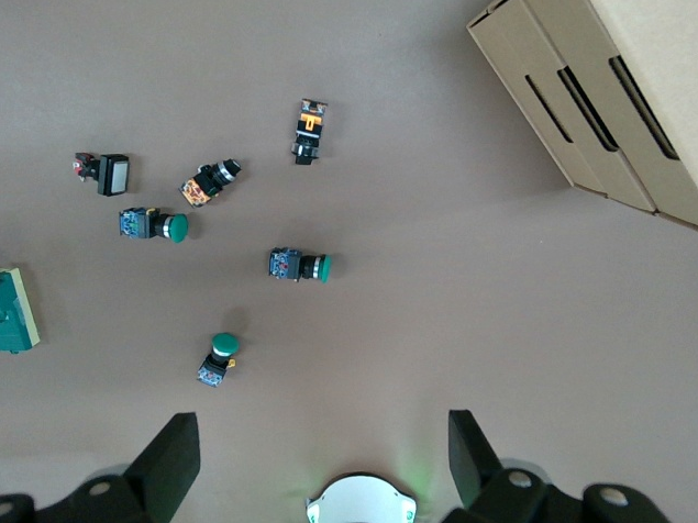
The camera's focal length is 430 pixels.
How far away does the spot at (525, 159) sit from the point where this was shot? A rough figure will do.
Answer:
Approx. 21 inches
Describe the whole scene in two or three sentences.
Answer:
Several small, mostly black objects with blue, orange or teal parts are scattered over a plain grey surface. A beige box-like object with dark slots sits in the upper right corner, and a teal object is partly visible at the left edge. Two black gripper fingers reach in from the bottom, with a white rounded object between them.
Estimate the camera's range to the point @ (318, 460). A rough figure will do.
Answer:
Approx. 28 inches
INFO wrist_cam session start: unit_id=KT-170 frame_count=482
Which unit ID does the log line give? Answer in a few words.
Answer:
The unit ID is KT-170.
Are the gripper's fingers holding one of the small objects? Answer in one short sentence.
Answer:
No, the fingers are not holding any of the small objects.
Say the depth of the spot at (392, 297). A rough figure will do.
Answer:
Approx. 24 inches
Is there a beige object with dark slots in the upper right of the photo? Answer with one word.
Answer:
Yes
